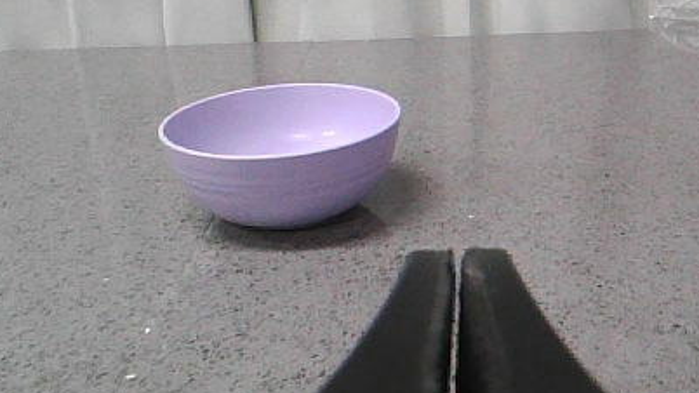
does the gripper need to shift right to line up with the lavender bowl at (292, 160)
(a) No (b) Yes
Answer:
(a)
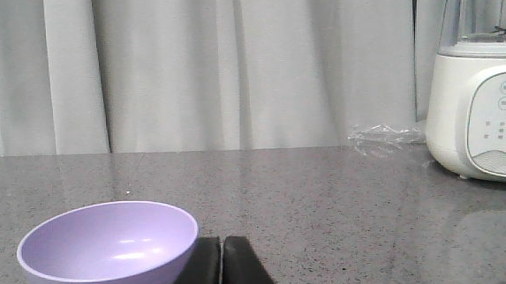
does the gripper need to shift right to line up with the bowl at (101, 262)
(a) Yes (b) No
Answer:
(b)
